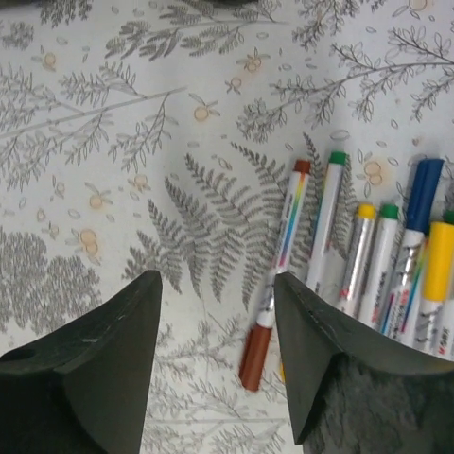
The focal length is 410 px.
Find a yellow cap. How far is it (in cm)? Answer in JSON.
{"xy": [442, 231], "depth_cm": 21.0}
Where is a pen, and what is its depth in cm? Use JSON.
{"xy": [250, 373], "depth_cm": 24.7}
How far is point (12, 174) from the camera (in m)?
0.274
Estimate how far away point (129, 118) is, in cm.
25.7
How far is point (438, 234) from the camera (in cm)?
21.2
